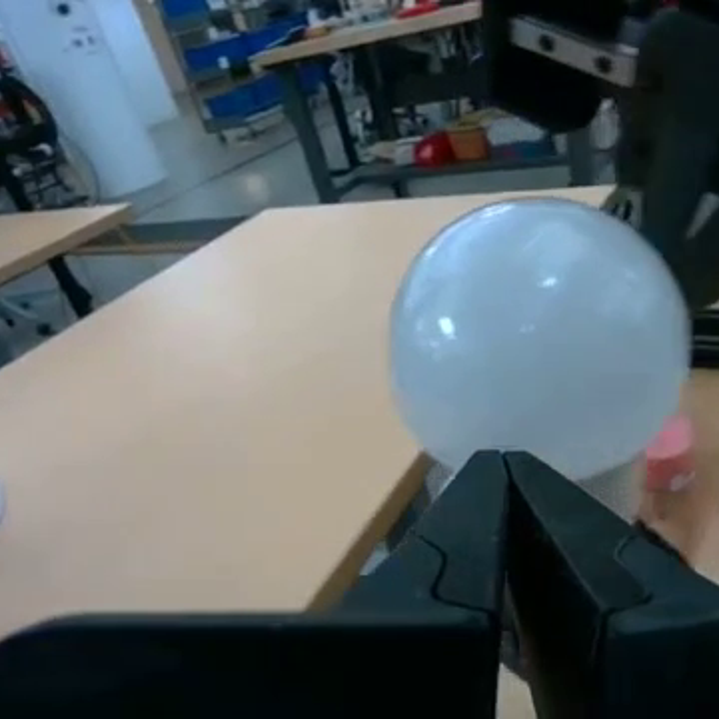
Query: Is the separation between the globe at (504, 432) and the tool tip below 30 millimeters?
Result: yes
